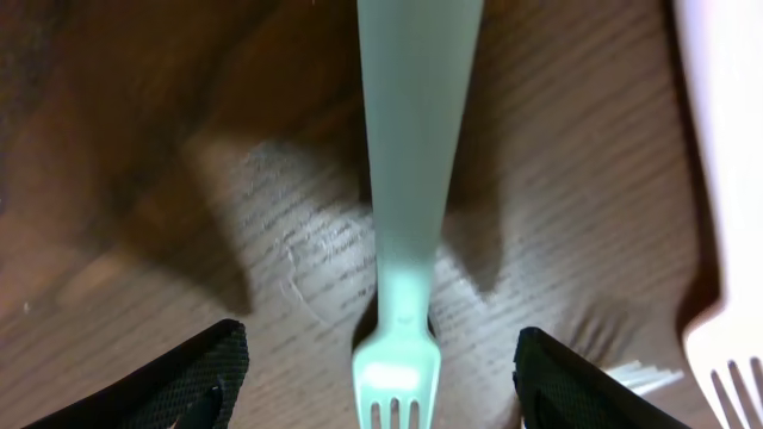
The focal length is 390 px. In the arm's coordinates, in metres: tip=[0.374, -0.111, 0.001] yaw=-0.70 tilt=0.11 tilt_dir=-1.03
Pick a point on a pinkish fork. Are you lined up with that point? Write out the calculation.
Pinkish fork: at (715, 179)
Where the gripper would land: (373, 327)
Offset right in the picture ~ 0.082 m
Offset up in the picture ~ 0.041 m
Picture right, in the arm's axes = (cos(yaw), sin(yaw)) = (cos(-0.70), sin(-0.70)) = (0.765, -0.644)
Picture up, in the arm's axes = (-sin(yaw), cos(yaw)) = (0.644, 0.765)
Move = offset right * picture right + offset up * picture up = 0.082 * (0.765, -0.644) + 0.041 * (0.644, 0.765) = (0.089, -0.021) m
Goal = tip + move = (0.374, -0.111) + (0.089, -0.021) = (0.463, -0.132) m
Length of the move = sqrt(0.089**2 + (-0.021)**2) = 0.091 m
Lined up (within 0.02 m)? 0.091 >= 0.02, so no
